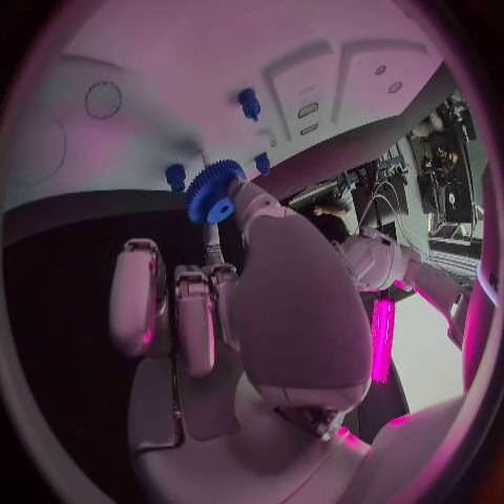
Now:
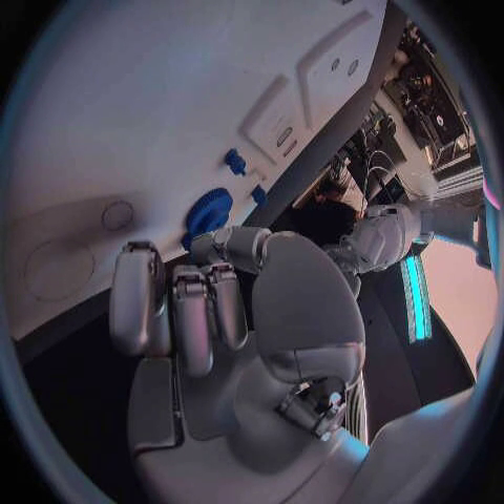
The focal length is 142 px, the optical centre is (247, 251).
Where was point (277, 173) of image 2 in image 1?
[287, 152]
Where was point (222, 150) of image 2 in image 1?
[239, 85]
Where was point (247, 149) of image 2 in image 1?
[266, 100]
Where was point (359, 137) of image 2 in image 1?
[373, 168]
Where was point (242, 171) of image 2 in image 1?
[254, 116]
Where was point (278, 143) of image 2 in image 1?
[300, 114]
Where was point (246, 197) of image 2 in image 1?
[248, 160]
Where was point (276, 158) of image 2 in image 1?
[292, 130]
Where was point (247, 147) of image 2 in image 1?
[266, 97]
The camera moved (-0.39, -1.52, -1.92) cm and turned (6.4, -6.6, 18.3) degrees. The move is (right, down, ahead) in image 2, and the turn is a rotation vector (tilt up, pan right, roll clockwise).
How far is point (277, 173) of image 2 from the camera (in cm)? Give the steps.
Match in image 1: (287, 152)
Lens distortion: too large to triangulate
Depth by eye ≈ 23.2 cm
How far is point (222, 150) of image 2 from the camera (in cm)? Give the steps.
Match in image 1: (239, 85)
Lens distortion: too large to triangulate
Depth by eye ≈ 10.5 cm
